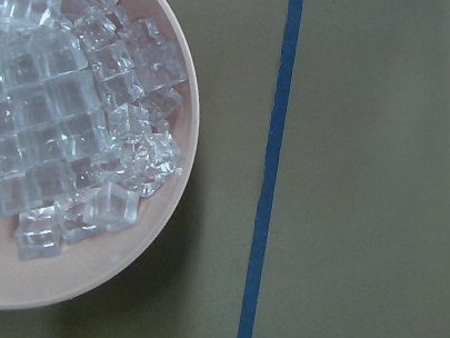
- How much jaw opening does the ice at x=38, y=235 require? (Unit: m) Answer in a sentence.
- For the ice at x=38, y=235, the width is 0.026 metres.
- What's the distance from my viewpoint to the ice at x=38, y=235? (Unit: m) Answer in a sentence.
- The ice at x=38, y=235 lies at roughly 0.307 metres from the camera.
